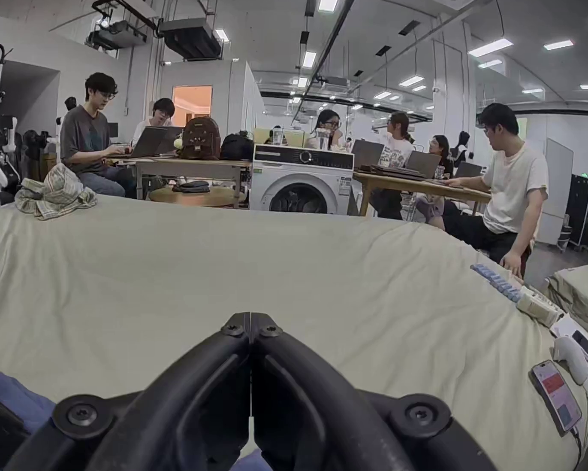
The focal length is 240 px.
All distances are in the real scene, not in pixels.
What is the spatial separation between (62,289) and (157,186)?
178.2 cm

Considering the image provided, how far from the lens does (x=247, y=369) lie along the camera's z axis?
0.271 feet

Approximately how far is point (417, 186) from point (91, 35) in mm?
6619

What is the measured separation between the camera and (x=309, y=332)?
357mm

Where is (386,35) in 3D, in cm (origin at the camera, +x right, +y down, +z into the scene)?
(313.4, -577.9, 541.8)

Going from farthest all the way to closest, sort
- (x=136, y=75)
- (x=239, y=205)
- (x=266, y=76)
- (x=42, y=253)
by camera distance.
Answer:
(x=266, y=76) → (x=136, y=75) → (x=239, y=205) → (x=42, y=253)

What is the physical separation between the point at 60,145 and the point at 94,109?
35.6 centimetres

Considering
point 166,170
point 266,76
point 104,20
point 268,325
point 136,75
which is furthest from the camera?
point 266,76

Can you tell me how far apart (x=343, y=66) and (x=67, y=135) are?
7954mm

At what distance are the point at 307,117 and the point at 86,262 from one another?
300.51 inches

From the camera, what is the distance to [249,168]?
4.555 ft

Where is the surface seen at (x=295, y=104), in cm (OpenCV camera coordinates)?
(15.6, -401.8, 687.8)

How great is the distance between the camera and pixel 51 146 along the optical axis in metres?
2.65

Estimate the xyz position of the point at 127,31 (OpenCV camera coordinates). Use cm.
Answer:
(-333.4, -429.3, 300.8)

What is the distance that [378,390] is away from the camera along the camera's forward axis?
0.863ft

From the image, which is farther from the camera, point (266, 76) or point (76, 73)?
point (266, 76)

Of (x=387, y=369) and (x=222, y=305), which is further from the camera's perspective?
(x=222, y=305)

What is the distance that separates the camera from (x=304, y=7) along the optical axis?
4.42 m

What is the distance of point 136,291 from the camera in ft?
1.18

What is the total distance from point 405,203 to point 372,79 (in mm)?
6719

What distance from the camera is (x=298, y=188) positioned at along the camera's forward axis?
4.627 ft

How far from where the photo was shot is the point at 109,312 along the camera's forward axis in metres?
0.29
